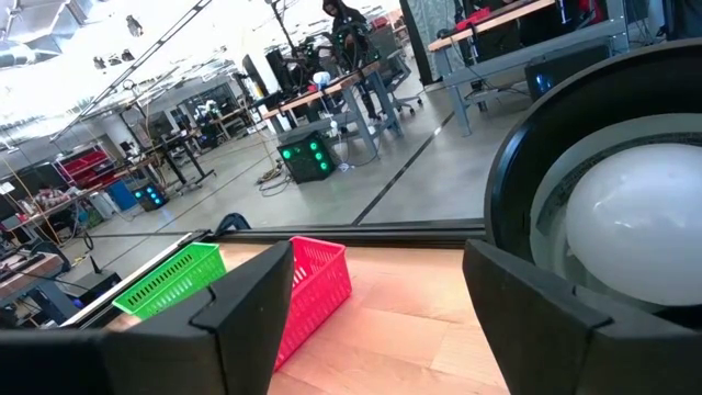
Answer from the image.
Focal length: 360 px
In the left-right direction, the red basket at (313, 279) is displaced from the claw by 1.9 inches to the left.
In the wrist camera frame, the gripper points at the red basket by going down.
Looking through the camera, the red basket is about 14.1 inches away.
